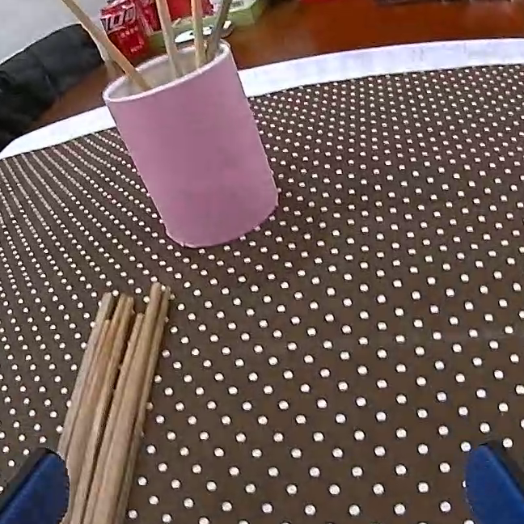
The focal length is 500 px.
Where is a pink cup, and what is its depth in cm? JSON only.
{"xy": [191, 135], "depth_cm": 26.3}
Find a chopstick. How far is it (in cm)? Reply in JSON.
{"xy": [217, 23], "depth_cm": 27.3}
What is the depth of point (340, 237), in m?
0.29
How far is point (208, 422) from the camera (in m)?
0.22
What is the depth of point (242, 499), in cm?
19.2
